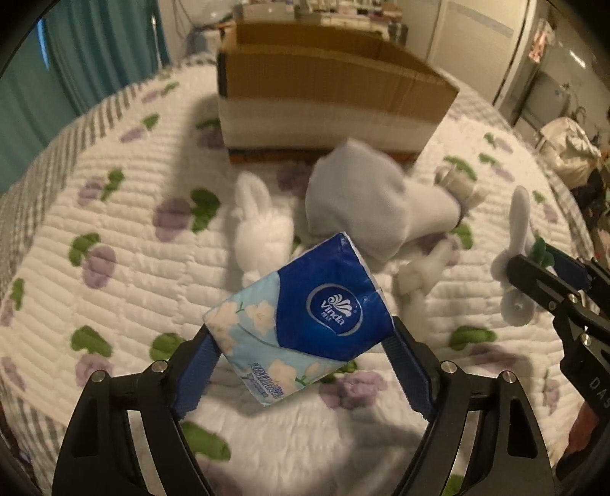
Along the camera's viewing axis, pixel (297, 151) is 19.9 centimeters out.
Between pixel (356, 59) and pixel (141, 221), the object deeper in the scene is pixel (141, 221).
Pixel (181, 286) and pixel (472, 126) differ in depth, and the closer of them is pixel (181, 286).
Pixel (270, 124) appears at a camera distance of 16.7 centimeters.
